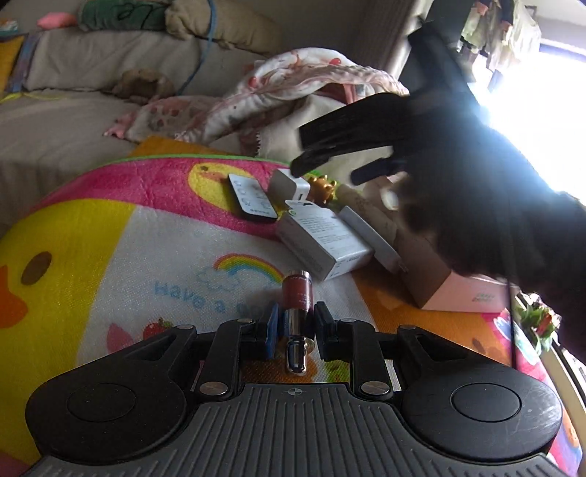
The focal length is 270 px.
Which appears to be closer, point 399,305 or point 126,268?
point 126,268

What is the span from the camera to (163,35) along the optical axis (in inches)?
26.97

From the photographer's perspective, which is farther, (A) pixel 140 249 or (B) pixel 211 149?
(B) pixel 211 149

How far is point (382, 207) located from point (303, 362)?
0.853 ft

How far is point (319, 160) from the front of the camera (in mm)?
206

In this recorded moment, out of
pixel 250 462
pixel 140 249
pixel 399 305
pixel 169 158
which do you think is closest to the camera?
pixel 250 462

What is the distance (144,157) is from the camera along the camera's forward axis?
0.279 meters

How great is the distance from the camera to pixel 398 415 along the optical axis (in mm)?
50

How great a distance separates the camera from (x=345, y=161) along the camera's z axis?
46.5 centimetres

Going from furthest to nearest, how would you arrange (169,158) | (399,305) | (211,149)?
1. (211,149)
2. (169,158)
3. (399,305)

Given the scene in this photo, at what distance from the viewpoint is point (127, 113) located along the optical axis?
0.531m

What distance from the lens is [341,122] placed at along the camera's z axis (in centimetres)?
16.4

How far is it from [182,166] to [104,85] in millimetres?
865

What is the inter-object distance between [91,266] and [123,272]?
2.2 centimetres

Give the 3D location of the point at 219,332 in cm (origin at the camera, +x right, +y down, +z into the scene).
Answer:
(-2.5, 3.1, 8.9)

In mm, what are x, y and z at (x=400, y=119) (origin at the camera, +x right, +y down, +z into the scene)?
(65, -74, 145)

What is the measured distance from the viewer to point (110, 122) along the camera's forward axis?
49.8 cm

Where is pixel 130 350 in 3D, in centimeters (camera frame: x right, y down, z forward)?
(-5.1, 3.4, 7.1)

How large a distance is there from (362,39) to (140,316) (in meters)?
1.066

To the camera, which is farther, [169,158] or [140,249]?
[169,158]

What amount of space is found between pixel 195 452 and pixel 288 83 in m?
0.501

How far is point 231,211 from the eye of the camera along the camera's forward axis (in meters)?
0.249

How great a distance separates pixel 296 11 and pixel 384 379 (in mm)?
1237
